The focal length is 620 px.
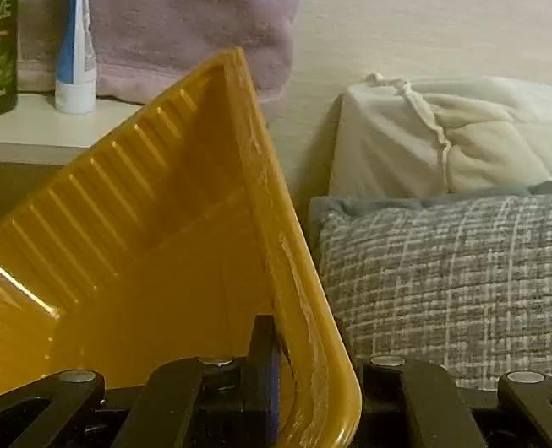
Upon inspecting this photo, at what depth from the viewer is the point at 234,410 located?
9.4 centimetres

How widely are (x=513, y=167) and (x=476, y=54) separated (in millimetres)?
162

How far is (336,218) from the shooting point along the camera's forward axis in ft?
1.382

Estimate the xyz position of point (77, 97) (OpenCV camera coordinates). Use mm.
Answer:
(-131, -82, 392)

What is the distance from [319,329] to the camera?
11.4cm

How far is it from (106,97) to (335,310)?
0.706 ft

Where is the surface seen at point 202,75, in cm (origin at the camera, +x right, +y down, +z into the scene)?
(-3.7, -7.3, 30.2)

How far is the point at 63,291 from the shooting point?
34.0 centimetres

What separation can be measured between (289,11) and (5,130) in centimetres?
20.5

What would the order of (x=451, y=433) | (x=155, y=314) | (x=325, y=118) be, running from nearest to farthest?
(x=451, y=433), (x=155, y=314), (x=325, y=118)

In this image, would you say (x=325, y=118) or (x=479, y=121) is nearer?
(x=479, y=121)

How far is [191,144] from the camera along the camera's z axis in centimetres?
31.4

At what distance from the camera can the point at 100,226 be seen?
0.328 metres

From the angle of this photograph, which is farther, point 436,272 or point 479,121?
point 479,121

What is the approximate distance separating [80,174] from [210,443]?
252mm

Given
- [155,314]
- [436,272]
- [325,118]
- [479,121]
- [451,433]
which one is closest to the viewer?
[451,433]

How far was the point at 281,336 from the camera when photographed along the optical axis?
122mm

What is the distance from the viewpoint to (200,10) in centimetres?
40.1

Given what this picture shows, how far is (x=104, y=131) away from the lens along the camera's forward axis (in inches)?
15.07

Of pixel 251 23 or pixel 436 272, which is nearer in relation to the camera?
pixel 436 272

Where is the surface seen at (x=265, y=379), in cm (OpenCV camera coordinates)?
(-0.2, 2.6, 10.3)

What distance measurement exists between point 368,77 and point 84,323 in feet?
0.947
